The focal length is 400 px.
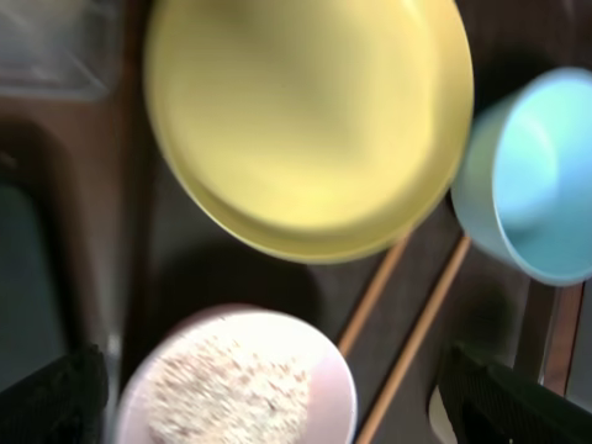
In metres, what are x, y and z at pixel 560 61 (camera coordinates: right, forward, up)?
(0.187, 0.294, 0.114)

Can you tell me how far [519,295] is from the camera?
0.309m

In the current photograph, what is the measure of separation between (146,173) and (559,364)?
347mm

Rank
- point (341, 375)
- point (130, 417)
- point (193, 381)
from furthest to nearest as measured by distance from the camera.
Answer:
point (341, 375), point (193, 381), point (130, 417)

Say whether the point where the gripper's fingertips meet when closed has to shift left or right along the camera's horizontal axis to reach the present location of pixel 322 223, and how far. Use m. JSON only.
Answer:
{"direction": "right", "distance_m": 0.023}

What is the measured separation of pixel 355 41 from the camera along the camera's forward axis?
238 millimetres

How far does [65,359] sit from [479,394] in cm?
8.3

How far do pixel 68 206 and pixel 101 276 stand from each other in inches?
1.61

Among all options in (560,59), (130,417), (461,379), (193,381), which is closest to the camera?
(461,379)

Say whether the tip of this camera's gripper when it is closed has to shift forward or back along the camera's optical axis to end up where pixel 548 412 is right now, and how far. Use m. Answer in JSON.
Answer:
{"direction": "back", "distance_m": 0.031}

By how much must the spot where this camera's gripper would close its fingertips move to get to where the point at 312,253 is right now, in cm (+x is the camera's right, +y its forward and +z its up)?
(1.6, 13.4, 1.6)

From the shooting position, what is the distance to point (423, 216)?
249 mm

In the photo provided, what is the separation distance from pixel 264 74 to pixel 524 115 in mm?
172

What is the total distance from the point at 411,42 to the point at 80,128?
0.641 ft

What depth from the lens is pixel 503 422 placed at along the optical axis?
7.5cm

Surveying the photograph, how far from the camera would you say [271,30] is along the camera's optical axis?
22.1 centimetres

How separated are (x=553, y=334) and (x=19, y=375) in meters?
0.371

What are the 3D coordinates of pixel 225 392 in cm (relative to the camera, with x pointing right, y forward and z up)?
(-4.2, 23.6, -10.2)

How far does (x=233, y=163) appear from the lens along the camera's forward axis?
0.223 meters

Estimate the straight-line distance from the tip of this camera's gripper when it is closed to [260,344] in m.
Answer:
0.153

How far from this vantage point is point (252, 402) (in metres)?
0.242

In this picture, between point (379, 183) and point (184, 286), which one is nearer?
point (184, 286)

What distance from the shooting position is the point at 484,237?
0.249 m

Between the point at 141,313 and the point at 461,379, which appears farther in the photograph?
the point at 141,313

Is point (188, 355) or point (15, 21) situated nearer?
point (15, 21)

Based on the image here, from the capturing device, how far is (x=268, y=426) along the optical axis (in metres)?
0.243

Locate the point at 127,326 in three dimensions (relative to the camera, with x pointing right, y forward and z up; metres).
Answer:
(-0.093, 0.216, -0.058)
